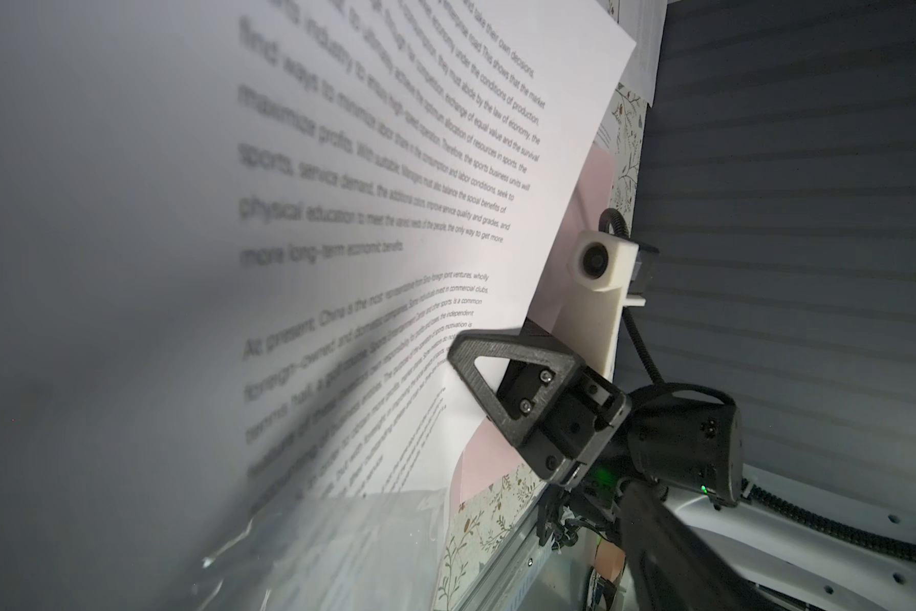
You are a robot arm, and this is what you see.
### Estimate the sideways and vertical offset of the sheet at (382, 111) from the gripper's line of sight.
1.8 centimetres left; 9.0 centimetres up

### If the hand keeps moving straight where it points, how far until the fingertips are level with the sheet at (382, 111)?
3.0 centimetres

